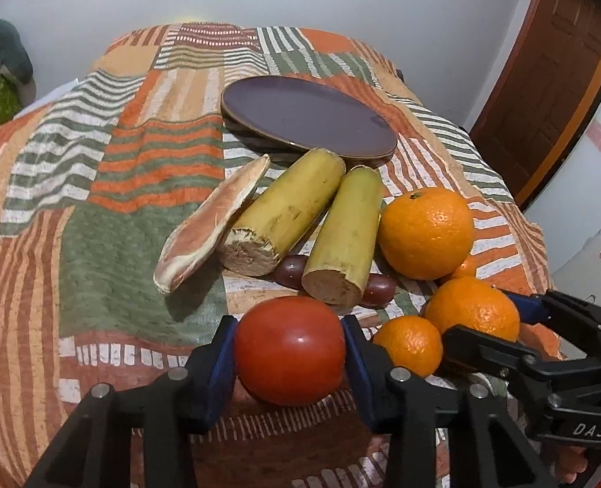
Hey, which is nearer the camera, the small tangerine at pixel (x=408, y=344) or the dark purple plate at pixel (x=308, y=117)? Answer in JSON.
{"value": "small tangerine"}
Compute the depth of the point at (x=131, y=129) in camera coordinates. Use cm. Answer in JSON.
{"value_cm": 21.0}
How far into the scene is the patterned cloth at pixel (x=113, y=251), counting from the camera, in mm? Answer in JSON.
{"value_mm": 134}
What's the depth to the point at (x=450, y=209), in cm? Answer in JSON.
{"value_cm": 14.8}
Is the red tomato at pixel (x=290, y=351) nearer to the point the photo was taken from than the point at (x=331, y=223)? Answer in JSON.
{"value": true}
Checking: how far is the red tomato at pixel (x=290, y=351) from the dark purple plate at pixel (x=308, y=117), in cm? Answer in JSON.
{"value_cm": 26.9}
